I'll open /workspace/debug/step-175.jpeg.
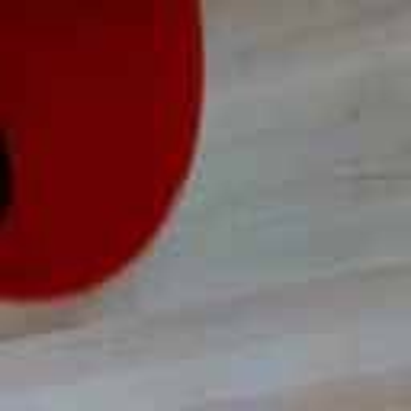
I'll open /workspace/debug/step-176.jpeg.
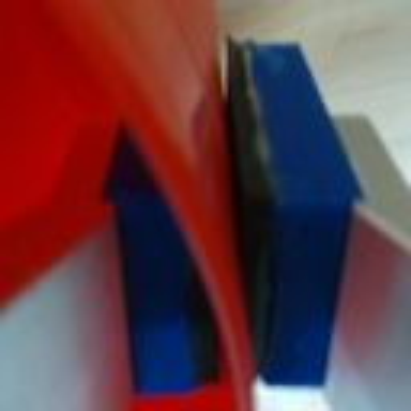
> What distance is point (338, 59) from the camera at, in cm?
12.5
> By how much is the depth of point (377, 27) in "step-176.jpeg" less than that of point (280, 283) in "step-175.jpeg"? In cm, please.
8.5
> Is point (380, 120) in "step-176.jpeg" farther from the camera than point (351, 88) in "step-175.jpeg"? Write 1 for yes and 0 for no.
0
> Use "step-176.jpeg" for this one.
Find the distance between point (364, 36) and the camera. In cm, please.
12.2
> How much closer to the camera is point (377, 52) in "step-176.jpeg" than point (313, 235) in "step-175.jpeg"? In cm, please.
6.8
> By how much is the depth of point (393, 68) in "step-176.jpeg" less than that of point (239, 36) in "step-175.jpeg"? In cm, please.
2.1
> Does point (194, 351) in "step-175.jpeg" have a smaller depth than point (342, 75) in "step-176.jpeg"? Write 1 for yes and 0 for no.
0
